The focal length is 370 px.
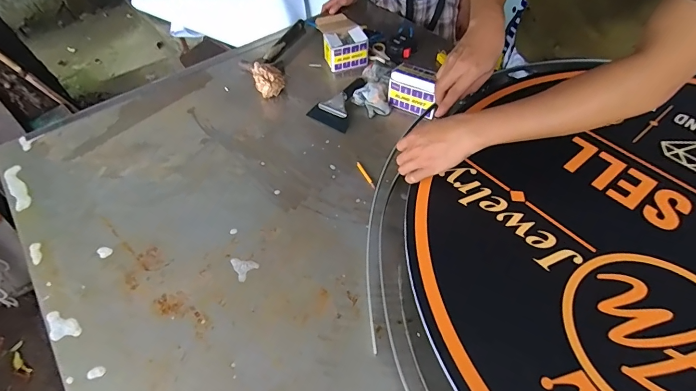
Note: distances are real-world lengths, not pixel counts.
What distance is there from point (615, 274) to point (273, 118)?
81.1 cm

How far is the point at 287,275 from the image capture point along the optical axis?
0.708 meters

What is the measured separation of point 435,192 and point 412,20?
96.9cm

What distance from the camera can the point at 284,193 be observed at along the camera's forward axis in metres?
0.835

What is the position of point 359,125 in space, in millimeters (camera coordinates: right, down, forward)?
(29, -180, 966)

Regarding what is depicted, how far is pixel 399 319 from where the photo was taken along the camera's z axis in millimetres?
650

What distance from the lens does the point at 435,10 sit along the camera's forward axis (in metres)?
1.344

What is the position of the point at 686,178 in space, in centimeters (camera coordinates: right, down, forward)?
(57.9, -2.9, 64.1)

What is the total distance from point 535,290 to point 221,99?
35.45 inches

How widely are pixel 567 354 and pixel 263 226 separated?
0.564 meters

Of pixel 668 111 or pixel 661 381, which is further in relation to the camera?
pixel 668 111

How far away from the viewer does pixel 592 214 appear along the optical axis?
2.035ft

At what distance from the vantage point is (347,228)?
30.53 inches

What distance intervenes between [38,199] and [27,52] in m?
1.142

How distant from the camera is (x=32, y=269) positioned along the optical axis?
0.740m

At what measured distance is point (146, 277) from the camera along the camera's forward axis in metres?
0.713

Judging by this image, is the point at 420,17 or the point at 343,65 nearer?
the point at 343,65

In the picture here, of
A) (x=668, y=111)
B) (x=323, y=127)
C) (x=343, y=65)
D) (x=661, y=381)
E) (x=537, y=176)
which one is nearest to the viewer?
(x=661, y=381)

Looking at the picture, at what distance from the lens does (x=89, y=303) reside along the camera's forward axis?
690 millimetres

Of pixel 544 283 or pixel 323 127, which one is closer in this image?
pixel 544 283

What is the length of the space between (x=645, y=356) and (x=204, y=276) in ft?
2.258

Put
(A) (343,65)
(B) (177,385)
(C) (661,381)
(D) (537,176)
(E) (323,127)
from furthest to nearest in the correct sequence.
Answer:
(A) (343,65), (E) (323,127), (D) (537,176), (B) (177,385), (C) (661,381)

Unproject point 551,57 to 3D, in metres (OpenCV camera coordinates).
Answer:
(0.493, -0.334, 0.906)
